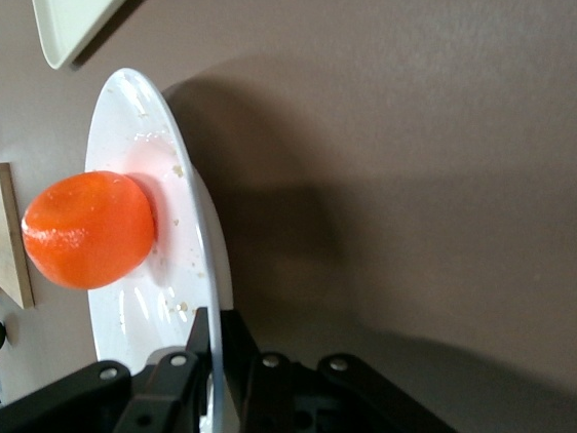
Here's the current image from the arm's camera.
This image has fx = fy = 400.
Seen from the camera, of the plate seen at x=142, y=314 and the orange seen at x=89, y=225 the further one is the plate.
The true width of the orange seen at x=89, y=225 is 7.1 cm.
